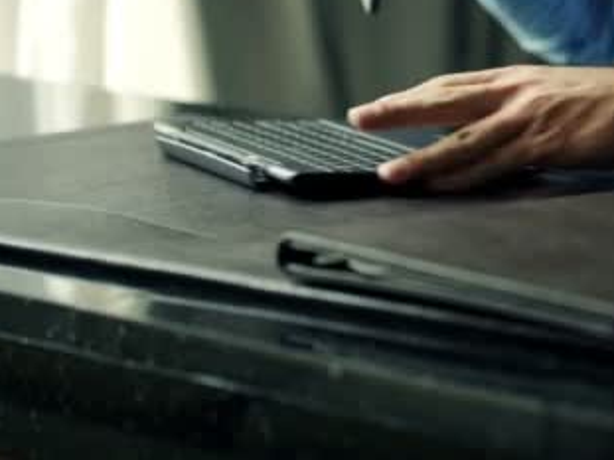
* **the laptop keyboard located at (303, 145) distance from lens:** 5.3 ft
